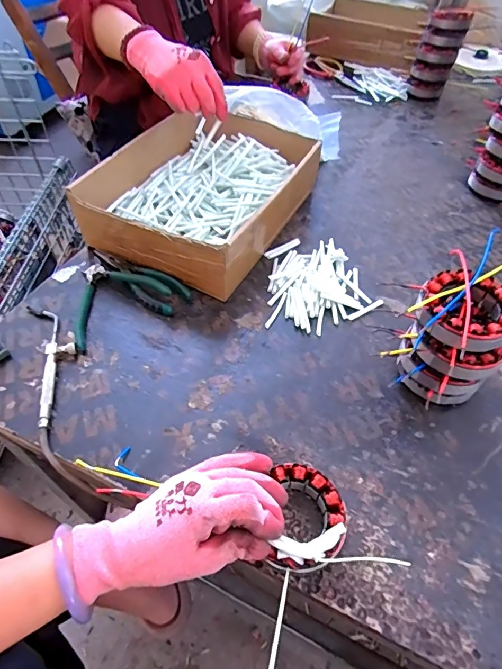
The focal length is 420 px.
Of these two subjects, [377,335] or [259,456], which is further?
[377,335]

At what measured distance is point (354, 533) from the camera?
37.4 centimetres

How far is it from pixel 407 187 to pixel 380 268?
0.24m

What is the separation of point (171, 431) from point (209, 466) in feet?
0.29

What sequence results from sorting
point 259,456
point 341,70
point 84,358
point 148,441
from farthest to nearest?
point 341,70 → point 84,358 → point 148,441 → point 259,456

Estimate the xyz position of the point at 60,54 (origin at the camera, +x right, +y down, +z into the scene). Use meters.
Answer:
(-0.505, -0.743, 1.105)

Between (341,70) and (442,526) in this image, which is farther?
(341,70)

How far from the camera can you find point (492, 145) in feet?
2.22

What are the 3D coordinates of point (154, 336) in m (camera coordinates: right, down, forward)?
(-0.117, 0.003, 0.507)

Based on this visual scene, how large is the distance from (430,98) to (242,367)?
0.87 metres

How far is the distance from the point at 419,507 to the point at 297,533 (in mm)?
117

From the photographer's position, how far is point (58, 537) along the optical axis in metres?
0.31

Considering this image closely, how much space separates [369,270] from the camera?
595mm

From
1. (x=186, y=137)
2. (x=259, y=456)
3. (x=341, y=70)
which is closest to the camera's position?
(x=259, y=456)

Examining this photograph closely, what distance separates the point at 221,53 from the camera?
1013 mm

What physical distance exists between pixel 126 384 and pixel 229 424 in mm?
124

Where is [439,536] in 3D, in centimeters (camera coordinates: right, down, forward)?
(16.9, 18.2, 37.5)

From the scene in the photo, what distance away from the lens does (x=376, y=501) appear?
15.49 inches

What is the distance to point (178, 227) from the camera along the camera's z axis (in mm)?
590

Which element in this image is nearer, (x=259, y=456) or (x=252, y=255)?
(x=259, y=456)

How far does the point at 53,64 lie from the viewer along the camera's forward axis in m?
1.06

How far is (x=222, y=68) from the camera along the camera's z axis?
1.04 m

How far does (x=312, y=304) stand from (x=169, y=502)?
1.013 feet
